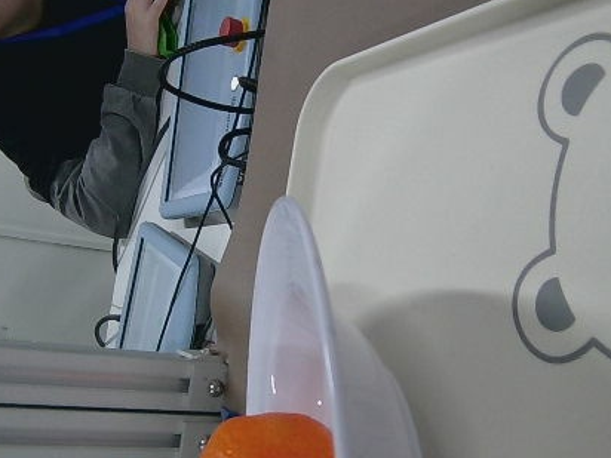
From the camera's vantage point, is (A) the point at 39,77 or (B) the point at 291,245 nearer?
(B) the point at 291,245

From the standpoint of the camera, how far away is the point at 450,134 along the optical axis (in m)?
0.272

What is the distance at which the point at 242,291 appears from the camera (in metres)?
0.414

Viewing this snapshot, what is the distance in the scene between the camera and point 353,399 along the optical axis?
17.2 centimetres

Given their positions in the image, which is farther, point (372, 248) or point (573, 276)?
point (372, 248)

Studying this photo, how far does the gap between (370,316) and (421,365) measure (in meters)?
0.040

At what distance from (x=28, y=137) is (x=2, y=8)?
0.621ft

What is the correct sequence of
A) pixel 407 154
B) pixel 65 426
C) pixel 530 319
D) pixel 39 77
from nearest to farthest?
pixel 530 319 < pixel 407 154 < pixel 65 426 < pixel 39 77

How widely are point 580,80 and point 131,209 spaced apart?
0.883 meters

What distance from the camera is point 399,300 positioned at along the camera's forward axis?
0.282 m

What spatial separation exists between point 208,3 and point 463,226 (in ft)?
2.079

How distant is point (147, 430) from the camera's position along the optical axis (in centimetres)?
38.6

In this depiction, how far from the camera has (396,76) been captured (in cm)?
31.3

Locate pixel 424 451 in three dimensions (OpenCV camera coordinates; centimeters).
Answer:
(4.4, 8.2, 25.4)

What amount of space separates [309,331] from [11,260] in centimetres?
201.4

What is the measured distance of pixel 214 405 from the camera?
0.403 metres

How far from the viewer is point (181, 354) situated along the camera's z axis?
41.3 cm

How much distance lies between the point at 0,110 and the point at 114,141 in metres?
0.198

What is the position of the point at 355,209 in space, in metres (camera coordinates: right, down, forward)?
(0.023, -0.009, 0.322)

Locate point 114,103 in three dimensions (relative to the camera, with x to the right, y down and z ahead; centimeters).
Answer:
(-28.1, -18.6, 100.7)

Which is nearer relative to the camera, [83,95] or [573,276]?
[573,276]

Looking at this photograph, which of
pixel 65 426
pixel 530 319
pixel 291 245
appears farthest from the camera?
pixel 65 426

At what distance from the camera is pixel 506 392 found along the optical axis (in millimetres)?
226
